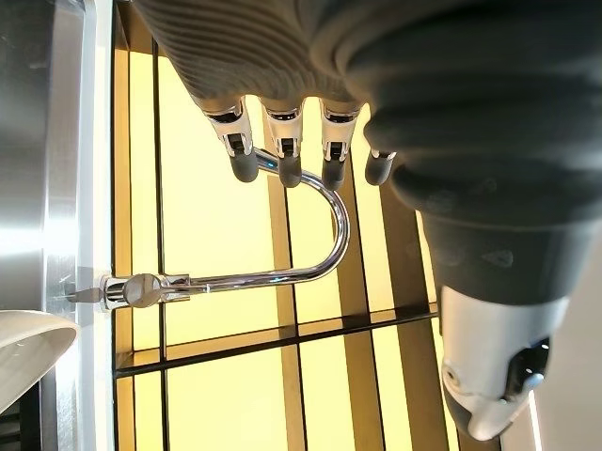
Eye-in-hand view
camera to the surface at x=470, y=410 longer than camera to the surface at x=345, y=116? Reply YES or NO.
NO
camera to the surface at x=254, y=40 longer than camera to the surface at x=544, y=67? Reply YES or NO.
YES
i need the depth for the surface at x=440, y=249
66 millimeters
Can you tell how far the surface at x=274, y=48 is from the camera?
71 millimeters
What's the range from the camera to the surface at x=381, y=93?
60 millimeters
